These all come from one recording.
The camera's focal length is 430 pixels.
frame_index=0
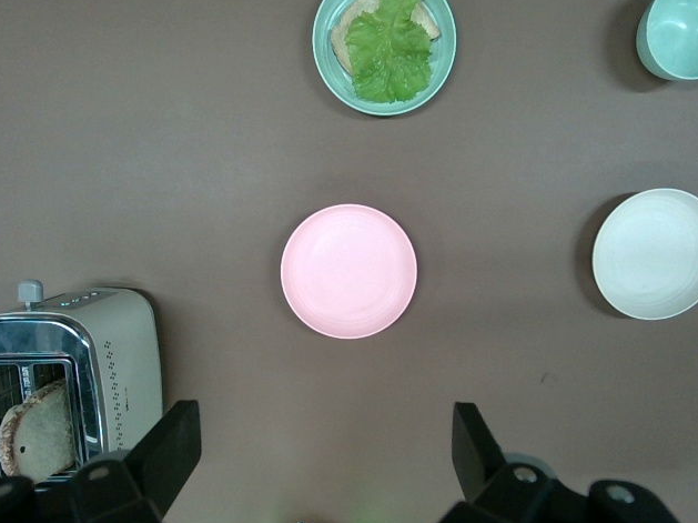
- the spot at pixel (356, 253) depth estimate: 0.645 metres
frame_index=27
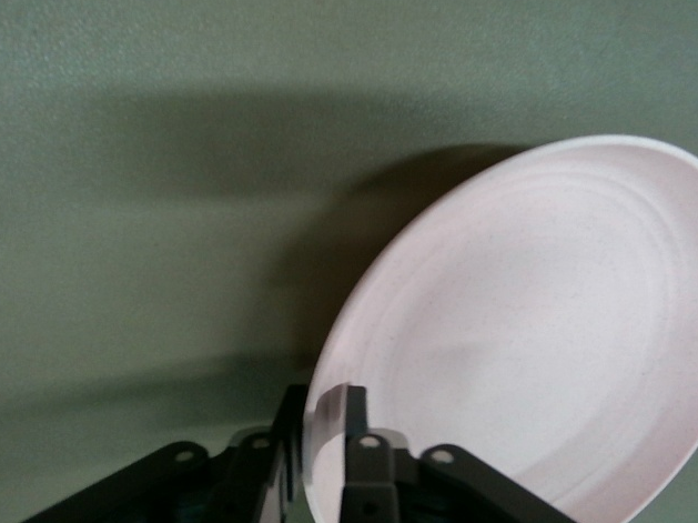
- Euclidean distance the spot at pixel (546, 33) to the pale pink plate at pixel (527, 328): 0.110 metres
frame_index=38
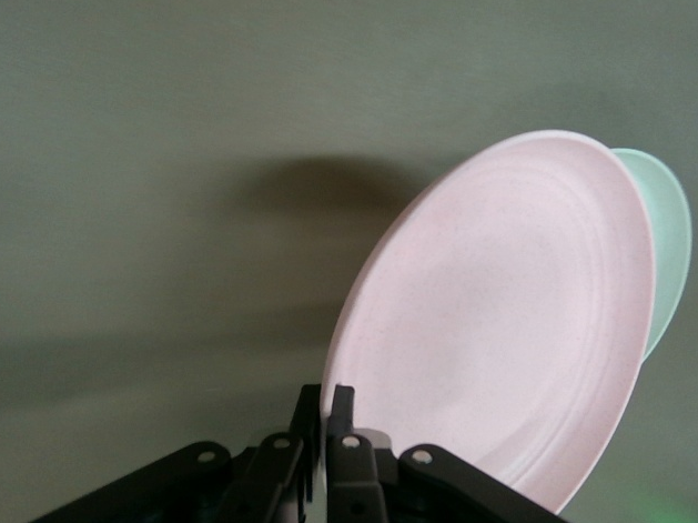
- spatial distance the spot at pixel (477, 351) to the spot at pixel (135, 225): 0.174 metres
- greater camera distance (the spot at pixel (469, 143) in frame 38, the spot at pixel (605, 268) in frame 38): the spot at pixel (469, 143) in frame 38
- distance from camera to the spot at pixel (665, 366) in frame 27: 0.198 metres
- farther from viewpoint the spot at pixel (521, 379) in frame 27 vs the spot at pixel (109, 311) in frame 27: the spot at pixel (521, 379) in frame 27
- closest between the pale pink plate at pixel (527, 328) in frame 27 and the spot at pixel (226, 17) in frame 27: the spot at pixel (226, 17) in frame 27
